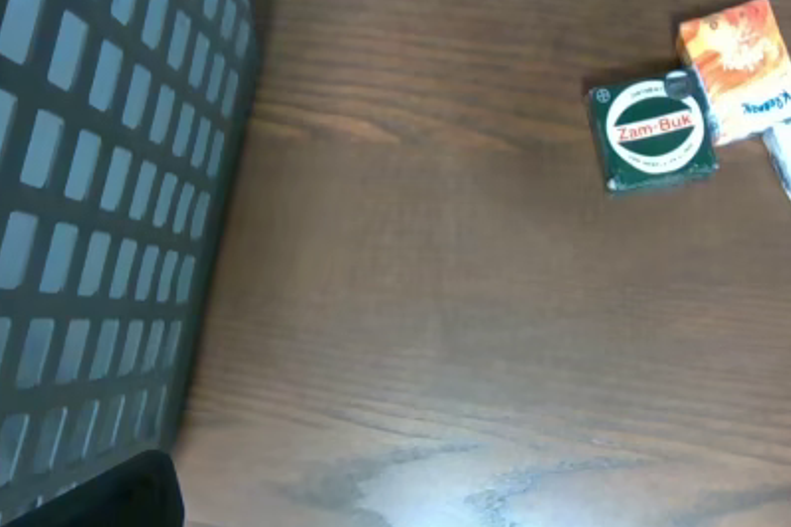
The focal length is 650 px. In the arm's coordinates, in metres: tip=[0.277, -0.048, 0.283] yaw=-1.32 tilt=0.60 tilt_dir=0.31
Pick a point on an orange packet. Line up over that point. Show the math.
Orange packet: pixel (730, 42)
Going straight down, the gripper lands at: (503, 389)
Gap right in the image: about 0.132 m
Gap up in the image: about 0.201 m
Image right, in the arm's axes = (cos(yaw), sin(yaw)) = (cos(-1.32), sin(-1.32)) = (0.248, -0.969)
Image up, in the arm's axes = (-sin(yaw), cos(yaw)) = (0.969, 0.248)
Move = gap right * image right + gap up * image up = 0.132 * (0.248, -0.969) + 0.201 * (0.969, 0.248) = (0.228, -0.078) m
New position = tip + move = (0.277, -0.048) + (0.228, -0.078) = (0.505, -0.126) m
Length of the move = sqrt(0.228^2 + (-0.078)^2) = 0.241 m
Lined up already (within 0.02 m)? 0.241 >= 0.02, so no
